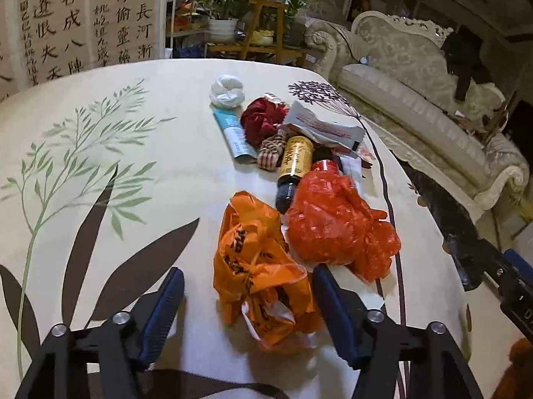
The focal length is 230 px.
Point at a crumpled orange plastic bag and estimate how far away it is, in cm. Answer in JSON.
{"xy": [260, 272], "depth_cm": 9.5}
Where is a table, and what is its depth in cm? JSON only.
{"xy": [73, 185], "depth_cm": 15.4}
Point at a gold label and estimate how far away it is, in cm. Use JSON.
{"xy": [292, 166], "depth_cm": 16.7}
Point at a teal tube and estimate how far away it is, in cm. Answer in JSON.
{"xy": [235, 133], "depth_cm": 20.1}
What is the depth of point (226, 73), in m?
0.329
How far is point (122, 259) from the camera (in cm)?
12.6
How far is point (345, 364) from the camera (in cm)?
10.4
